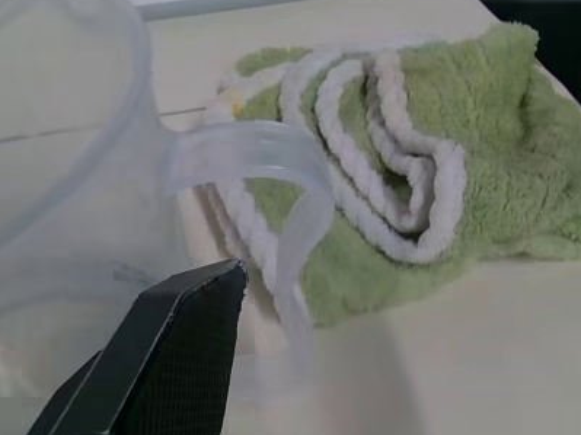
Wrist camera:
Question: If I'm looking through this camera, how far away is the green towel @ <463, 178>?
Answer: That's 17.6 cm.

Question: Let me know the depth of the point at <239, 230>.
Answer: I'd say 18.7 cm.

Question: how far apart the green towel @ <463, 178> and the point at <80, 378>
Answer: approx 13.9 cm

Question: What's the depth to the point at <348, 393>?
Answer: About 16.6 cm from the camera.

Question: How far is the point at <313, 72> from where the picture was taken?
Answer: 23.2 cm from the camera.

